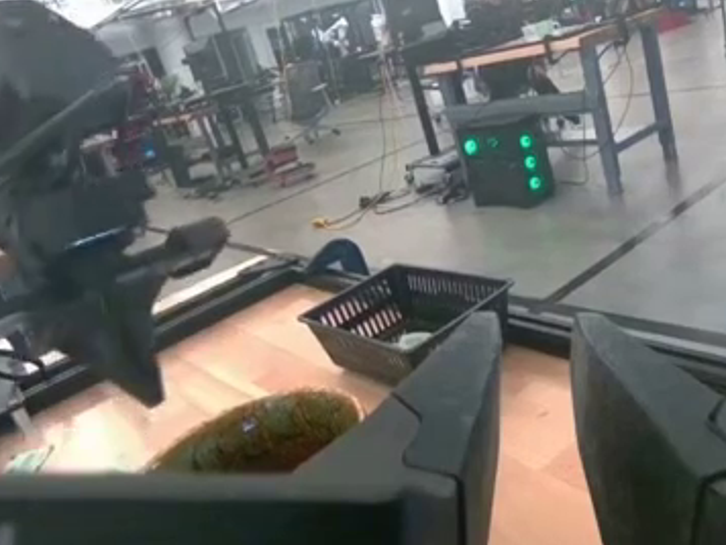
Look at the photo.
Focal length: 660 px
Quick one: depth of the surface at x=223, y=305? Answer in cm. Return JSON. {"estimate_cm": 81.1}
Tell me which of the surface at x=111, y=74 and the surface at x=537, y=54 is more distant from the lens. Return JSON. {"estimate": "surface at x=537, y=54"}
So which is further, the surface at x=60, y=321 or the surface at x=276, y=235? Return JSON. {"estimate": "surface at x=276, y=235"}
